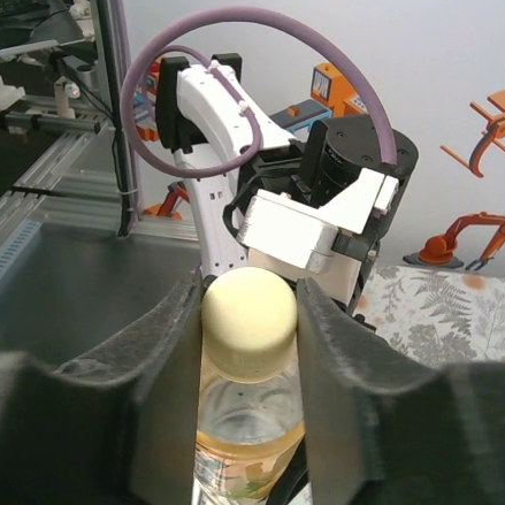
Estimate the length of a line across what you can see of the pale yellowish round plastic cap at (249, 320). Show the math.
True size ≈ 3.3 cm
Edges: (246, 267), (253, 379)
Apparent size = √((253 − 246)² + (379 − 267)²) = 112 px
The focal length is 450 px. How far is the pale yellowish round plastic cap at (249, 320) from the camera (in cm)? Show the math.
Distance from the camera = focal length × true size / apparent size = 450 × 3.3 / 112 = 13.3 cm
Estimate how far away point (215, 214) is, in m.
0.57
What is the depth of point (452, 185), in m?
0.82
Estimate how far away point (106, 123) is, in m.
1.24
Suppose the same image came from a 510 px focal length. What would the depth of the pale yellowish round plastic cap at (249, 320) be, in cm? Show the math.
Distance from the camera = focal length × true size / apparent size = 510 × 3.3 / 112 = 15.0 cm
